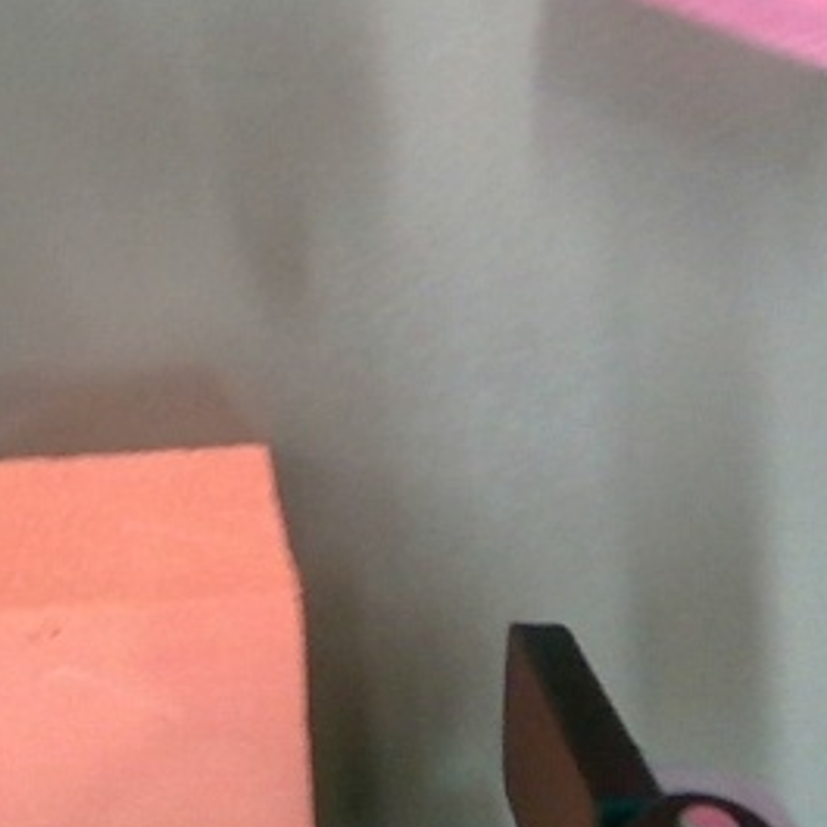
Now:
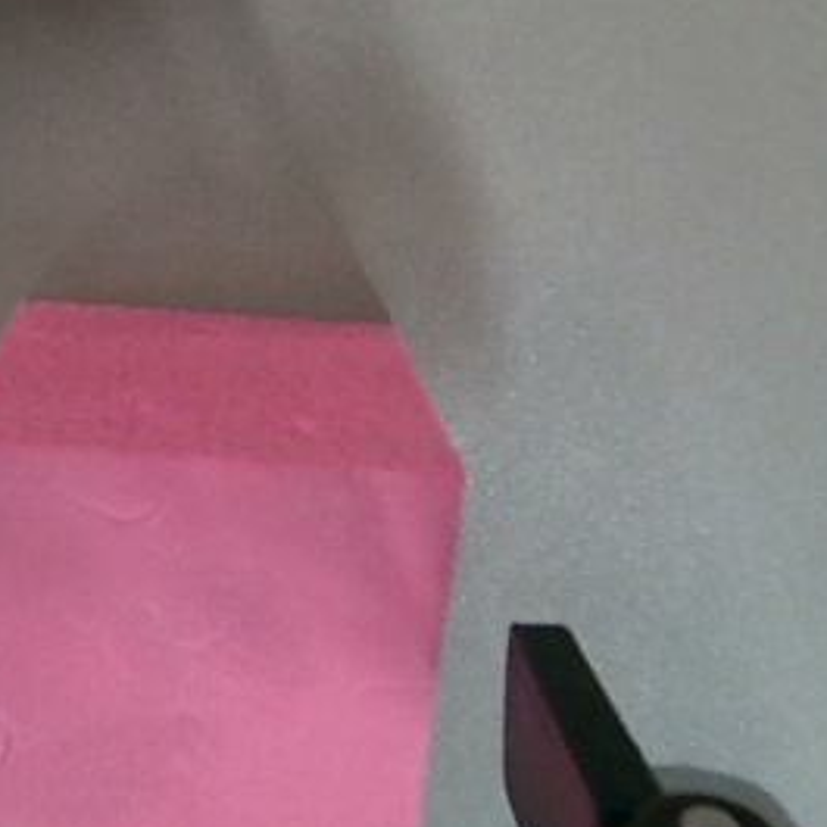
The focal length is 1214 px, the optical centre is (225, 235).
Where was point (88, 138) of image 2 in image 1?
out of view
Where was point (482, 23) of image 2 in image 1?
out of view
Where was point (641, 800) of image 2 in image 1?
on the gripper
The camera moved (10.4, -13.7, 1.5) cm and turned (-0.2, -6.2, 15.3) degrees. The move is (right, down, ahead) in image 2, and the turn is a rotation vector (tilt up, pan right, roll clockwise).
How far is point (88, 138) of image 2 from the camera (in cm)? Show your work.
Match in image 1: out of view, so can't triangulate
Depth ≈ 18.6 cm
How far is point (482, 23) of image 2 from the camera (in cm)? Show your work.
Match in image 1: out of view, so can't triangulate
Depth ≈ 18.3 cm
